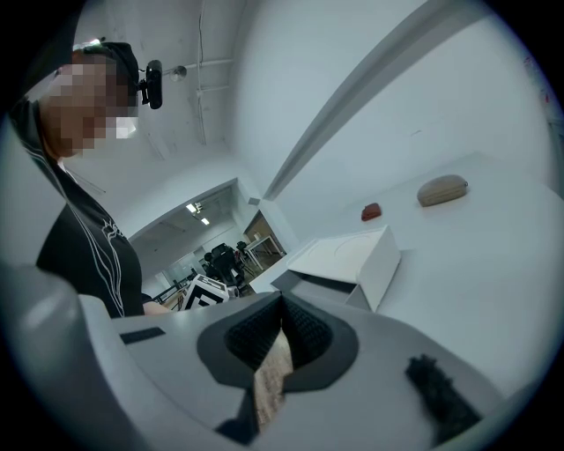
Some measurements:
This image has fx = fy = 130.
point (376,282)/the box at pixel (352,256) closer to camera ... point (376,282)
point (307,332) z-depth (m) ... 0.07
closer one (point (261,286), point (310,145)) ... point (261,286)
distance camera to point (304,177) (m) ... 1.38
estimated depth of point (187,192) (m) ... 1.84
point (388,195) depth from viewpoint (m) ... 0.64
